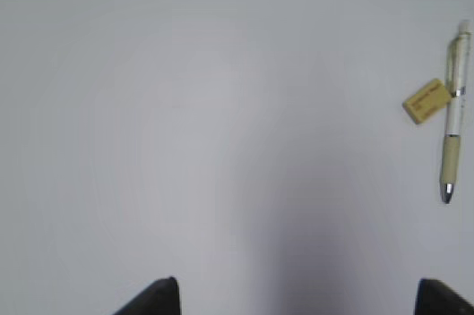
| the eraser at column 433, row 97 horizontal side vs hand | right |
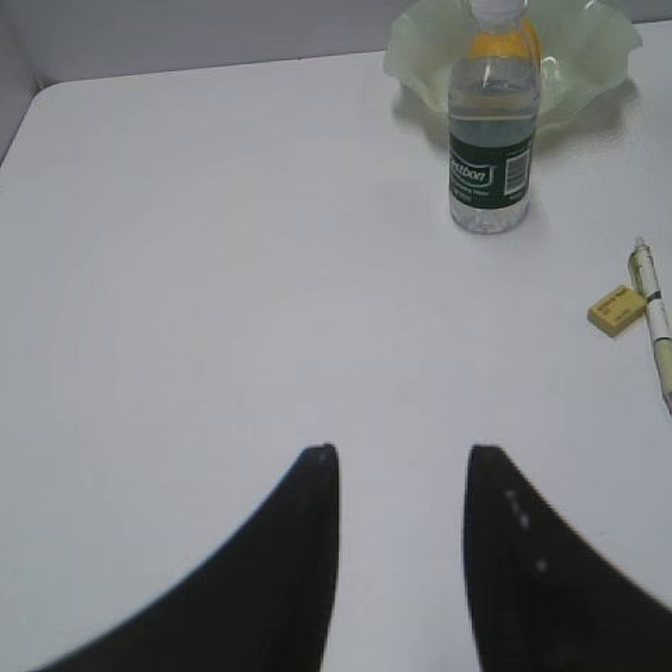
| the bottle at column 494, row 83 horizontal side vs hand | right |
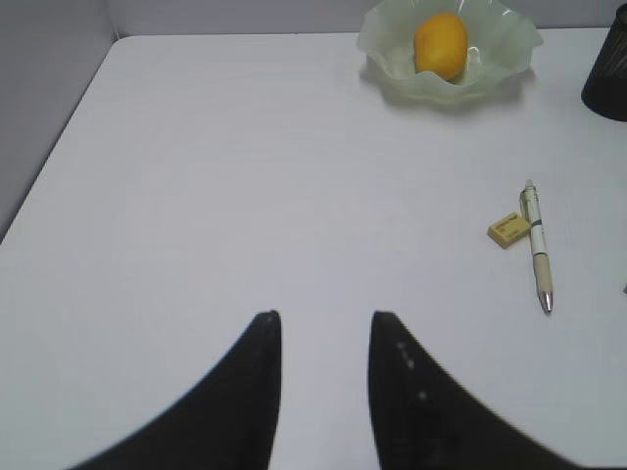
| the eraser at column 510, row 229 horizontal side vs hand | right |
